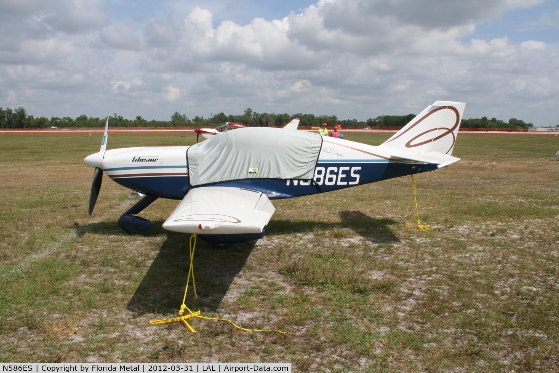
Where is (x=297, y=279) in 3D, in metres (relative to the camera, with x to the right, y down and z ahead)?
(0.24, 1.23, 4.92)

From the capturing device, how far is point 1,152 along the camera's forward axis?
24812mm

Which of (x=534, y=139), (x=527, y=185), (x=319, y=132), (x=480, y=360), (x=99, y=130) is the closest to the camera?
(x=480, y=360)

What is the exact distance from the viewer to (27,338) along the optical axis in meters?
3.56

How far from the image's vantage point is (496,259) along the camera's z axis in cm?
555

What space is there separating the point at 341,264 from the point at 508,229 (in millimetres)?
3785

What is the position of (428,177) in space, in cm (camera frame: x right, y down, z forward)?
(556, -33, 1382)

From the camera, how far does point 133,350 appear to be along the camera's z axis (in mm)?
3410

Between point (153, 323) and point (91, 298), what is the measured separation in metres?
1.02

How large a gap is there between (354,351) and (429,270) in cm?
230

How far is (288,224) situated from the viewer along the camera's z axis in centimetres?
761

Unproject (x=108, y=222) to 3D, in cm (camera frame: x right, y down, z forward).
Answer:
(-359, 76, 774)

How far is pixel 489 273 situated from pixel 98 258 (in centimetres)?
567

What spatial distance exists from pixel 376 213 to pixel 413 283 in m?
3.72

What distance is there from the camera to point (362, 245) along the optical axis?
6277 millimetres

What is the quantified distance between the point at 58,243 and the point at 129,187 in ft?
4.87

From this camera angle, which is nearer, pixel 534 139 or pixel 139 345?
pixel 139 345

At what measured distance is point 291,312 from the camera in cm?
405

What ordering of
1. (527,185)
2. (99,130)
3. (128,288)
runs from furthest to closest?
1. (99,130)
2. (527,185)
3. (128,288)

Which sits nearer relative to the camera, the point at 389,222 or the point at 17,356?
the point at 17,356

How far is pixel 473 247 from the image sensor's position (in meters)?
6.08

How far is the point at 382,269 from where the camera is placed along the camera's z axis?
527 centimetres
